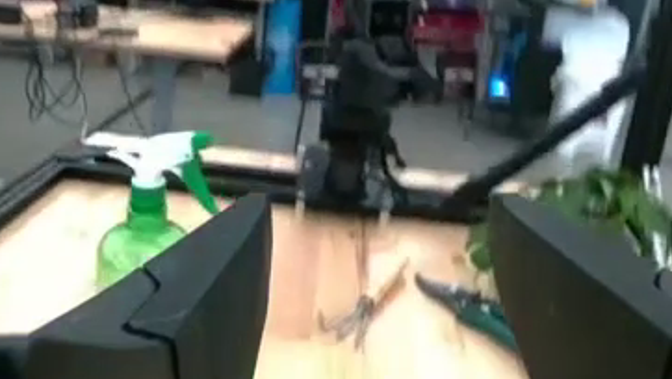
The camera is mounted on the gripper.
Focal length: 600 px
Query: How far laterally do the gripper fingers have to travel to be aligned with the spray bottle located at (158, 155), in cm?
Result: left by 15.5 cm
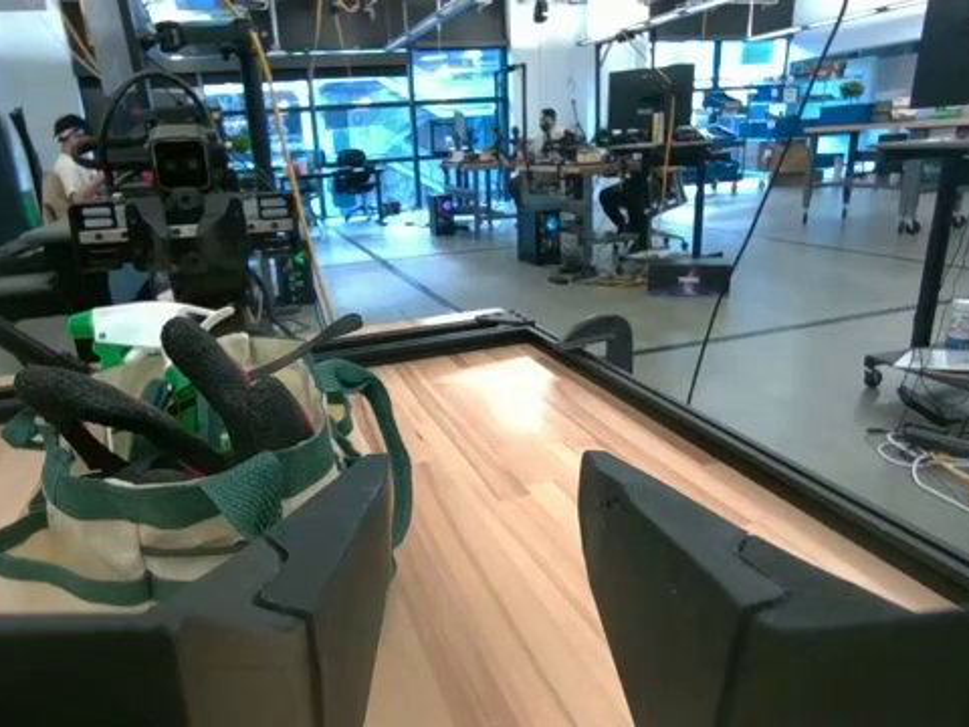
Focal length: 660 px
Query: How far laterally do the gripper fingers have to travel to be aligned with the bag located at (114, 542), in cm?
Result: left by 12.0 cm
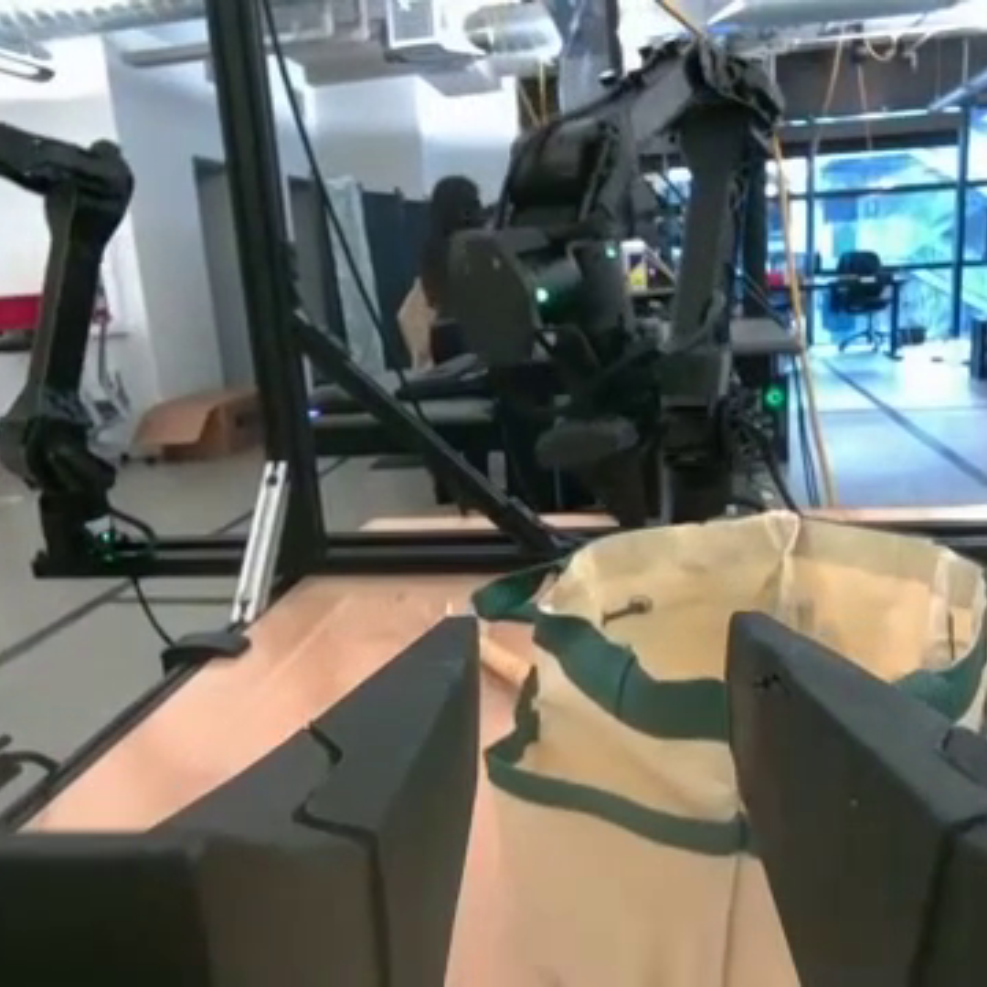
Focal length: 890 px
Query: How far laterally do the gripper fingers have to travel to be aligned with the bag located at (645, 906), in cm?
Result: right by 2.5 cm
